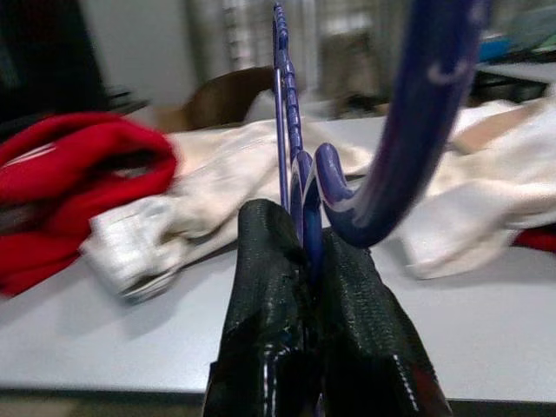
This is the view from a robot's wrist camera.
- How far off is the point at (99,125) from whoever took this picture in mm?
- Depth: 370 millimeters.
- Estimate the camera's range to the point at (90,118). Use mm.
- Somewhere near 385 millimeters.
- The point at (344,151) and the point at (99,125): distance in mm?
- That's roughly 303 millimeters.
